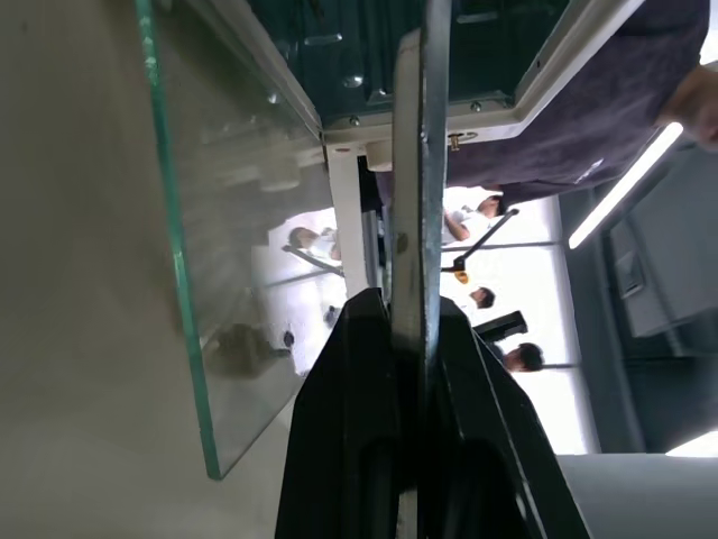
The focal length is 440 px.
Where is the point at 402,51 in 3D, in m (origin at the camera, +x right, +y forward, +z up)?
(0.006, 0.066, 0.033)

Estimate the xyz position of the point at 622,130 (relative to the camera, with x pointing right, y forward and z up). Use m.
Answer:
(0.591, 0.982, 0.315)

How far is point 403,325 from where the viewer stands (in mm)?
66

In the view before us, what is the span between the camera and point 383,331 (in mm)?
72

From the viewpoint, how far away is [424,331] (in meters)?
0.064

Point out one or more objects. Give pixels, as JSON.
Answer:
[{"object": "door", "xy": [226, 282]}]

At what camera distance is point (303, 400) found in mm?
64

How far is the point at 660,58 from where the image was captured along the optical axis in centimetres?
86.8

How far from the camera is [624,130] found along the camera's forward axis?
3.224 ft

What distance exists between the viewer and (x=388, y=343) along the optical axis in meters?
0.069

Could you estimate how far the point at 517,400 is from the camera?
6.4cm
